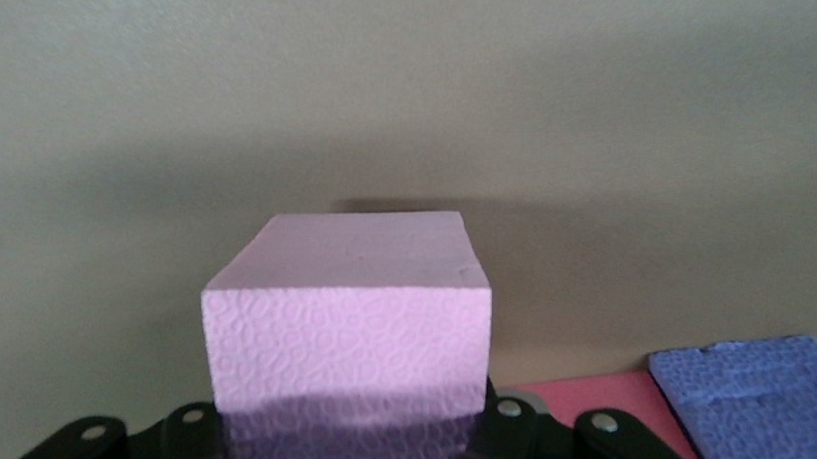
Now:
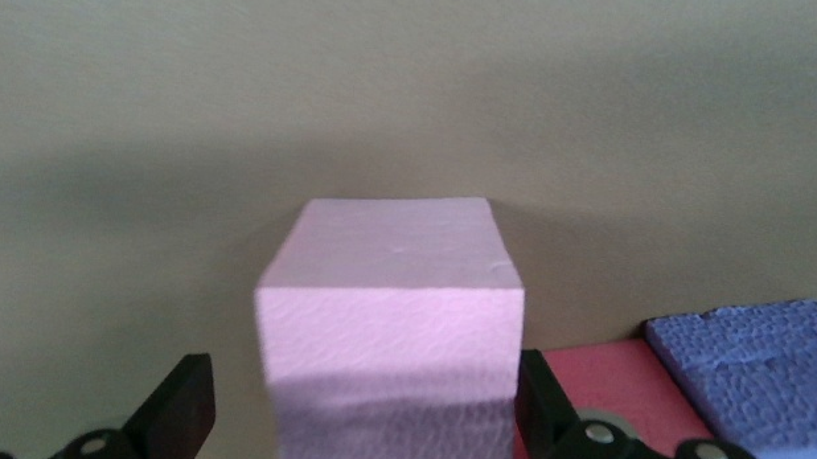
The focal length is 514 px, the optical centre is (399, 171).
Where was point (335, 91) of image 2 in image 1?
[358, 155]
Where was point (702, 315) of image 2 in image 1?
[702, 349]
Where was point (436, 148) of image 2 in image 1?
[450, 203]
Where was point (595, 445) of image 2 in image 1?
on the gripper
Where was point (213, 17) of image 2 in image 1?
[251, 93]
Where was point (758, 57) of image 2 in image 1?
[745, 117]
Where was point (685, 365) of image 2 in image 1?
[682, 400]
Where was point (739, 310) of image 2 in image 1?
[737, 345]
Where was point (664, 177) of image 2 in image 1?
[660, 226]
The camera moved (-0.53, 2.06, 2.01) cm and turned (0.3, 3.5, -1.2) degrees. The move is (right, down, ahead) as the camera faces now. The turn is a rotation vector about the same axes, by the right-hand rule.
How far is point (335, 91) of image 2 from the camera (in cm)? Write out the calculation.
In image 1: (358, 155)
Lens distortion: small
With the camera's turn undone = (358, 155) rotated by (-0.3, -3.5, 1.2) degrees = (327, 156)
Parallax in y = 156 − 91 = 65 px
Pixels from centre = 156 − 171 = -15 px
Depth = (focal length × move down − pixels from centre × move ahead) / parallax = (514 × 2.06 − (-15) × 2.01) / 65 = (1058.84 − (-30.15)) / 65 = 1088.99 / 65 = 16.8 cm
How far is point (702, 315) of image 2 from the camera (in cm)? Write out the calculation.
In image 1: (702, 349)
Lens distortion: small
With the camera's turn undone = (702, 349) rotated by (-0.3, -3.5, 1.2) degrees = (658, 352)
Parallax in x = 658 − 702 = -44 px
Pixels from centre = 658 − 399 = 259 px
Depth = (focal length × move right − pixels from centre × move ahead) / parallax = (514 × (-0.53) − 259 × 2.01) / (-44) = (-272.42 − 520.59) / (-44) = -793.01 / (-44) = 18.0 cm
